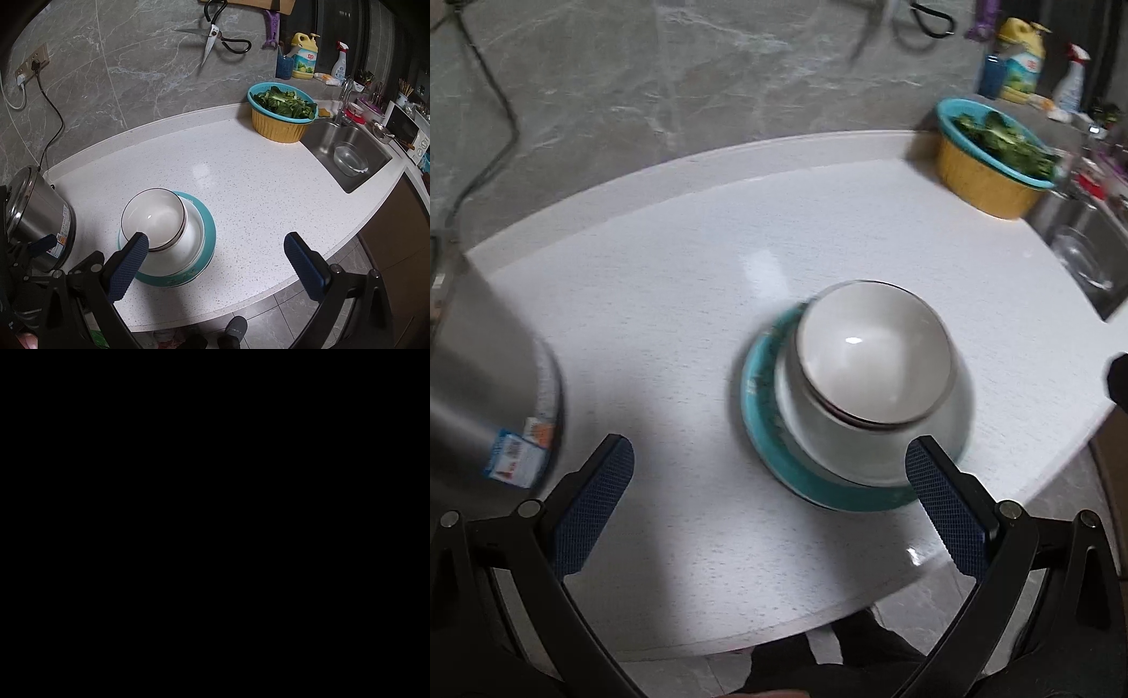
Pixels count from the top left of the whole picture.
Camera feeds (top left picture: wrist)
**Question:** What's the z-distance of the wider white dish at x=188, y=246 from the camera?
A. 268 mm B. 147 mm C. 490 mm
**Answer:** A

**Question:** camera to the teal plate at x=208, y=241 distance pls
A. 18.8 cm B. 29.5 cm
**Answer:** B

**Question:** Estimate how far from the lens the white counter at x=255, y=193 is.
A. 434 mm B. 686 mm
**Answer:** A

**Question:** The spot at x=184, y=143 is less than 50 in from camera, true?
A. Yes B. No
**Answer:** A

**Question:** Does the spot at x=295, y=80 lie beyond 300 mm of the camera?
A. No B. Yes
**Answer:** B

